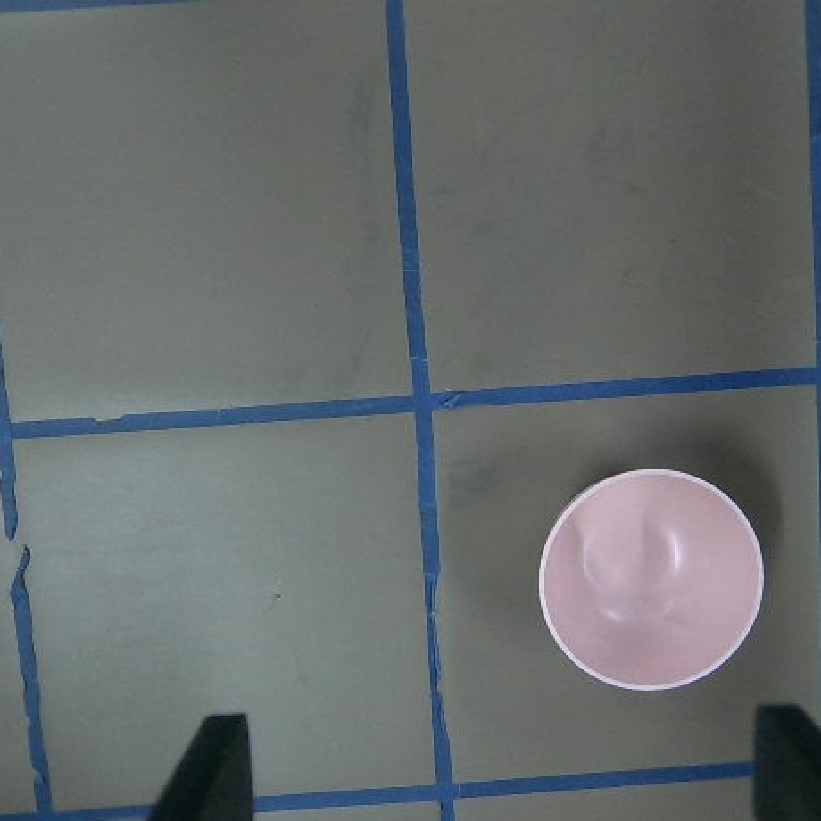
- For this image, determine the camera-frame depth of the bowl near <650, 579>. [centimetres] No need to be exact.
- 48cm
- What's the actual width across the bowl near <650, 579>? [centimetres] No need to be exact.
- 12cm
